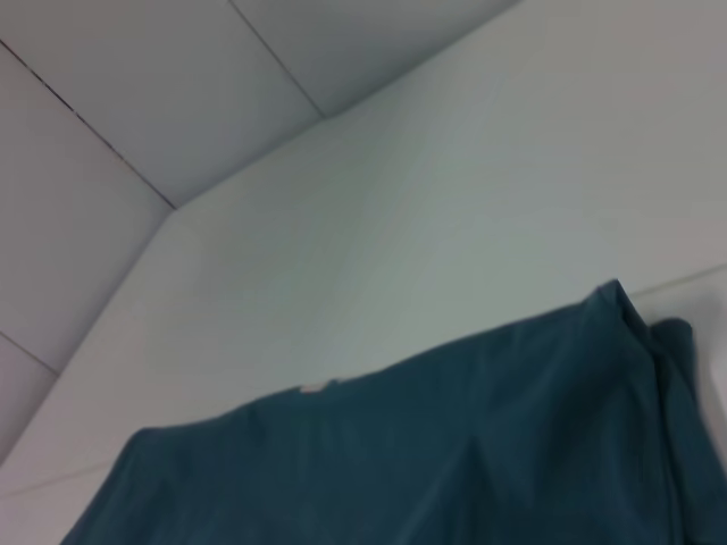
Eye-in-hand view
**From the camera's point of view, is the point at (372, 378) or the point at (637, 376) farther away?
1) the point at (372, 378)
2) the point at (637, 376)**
1) the point at (372, 378)

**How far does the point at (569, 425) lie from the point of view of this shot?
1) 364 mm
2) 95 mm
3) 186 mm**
1) 364 mm

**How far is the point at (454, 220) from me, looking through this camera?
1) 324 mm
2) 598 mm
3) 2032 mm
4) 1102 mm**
2) 598 mm

